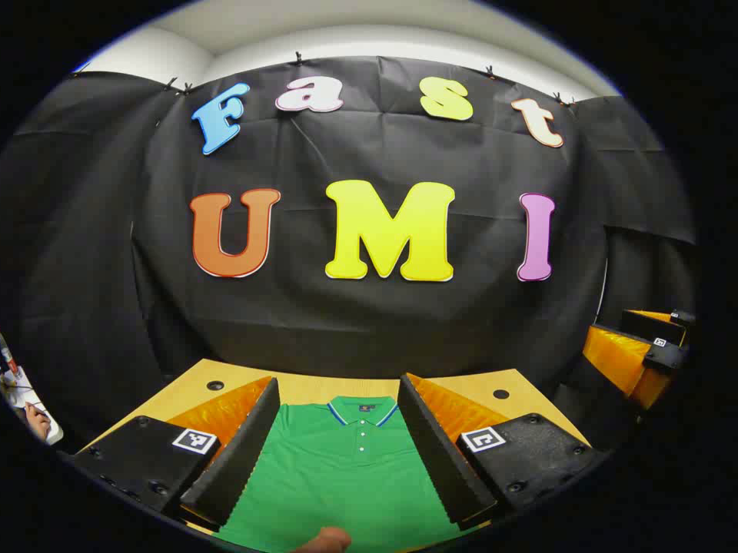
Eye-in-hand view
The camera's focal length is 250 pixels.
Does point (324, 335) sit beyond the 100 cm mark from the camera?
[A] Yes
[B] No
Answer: B
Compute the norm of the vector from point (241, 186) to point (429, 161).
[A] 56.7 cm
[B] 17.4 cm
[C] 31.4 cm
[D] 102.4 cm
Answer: A
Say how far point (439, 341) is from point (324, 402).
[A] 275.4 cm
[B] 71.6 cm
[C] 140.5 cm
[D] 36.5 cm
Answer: D
